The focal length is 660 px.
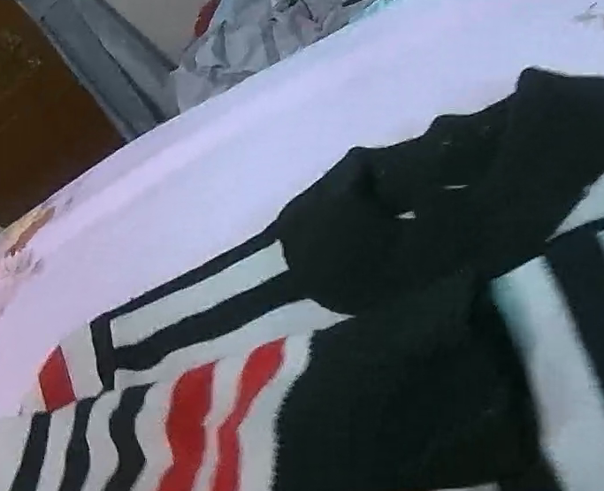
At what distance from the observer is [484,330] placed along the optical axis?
0.183 m

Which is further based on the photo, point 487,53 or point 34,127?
point 34,127

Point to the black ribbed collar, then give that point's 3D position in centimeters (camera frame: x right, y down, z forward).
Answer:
(454, 195), at (5.9, -2.0, 25.2)

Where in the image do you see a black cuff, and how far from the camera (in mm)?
(401, 416), 179 mm

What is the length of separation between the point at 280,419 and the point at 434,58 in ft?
0.718

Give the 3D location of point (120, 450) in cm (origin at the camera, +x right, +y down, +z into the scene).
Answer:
(-8.2, 8.6, 27.2)

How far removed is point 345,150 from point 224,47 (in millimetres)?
999

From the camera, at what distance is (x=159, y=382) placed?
0.292m

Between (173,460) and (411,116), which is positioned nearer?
(173,460)

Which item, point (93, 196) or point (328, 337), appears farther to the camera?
point (93, 196)

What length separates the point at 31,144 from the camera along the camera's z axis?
217.2 cm

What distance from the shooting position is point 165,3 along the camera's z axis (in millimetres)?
1869

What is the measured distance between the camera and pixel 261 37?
124.2 cm

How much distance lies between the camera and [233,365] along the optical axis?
261 millimetres

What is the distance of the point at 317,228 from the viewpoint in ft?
0.968

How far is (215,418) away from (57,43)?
1862mm

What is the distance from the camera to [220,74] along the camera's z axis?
3.989 feet

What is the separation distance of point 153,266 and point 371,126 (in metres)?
0.152

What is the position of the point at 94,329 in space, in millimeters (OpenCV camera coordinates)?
(-117, 43, 354)
